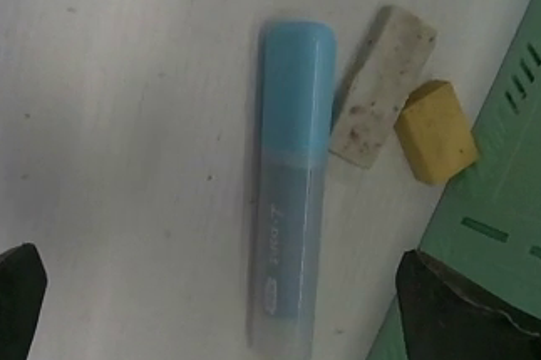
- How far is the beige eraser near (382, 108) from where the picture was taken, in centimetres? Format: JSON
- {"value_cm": 22.5}
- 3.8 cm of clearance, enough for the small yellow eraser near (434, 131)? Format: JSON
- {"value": true}
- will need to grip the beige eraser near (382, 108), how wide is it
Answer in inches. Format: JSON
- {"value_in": 0.9}
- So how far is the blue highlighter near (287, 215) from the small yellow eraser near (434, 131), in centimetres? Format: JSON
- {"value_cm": 6.3}
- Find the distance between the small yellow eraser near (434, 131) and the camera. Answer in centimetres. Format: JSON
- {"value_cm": 23.3}
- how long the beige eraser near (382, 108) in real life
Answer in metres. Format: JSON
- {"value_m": 0.054}
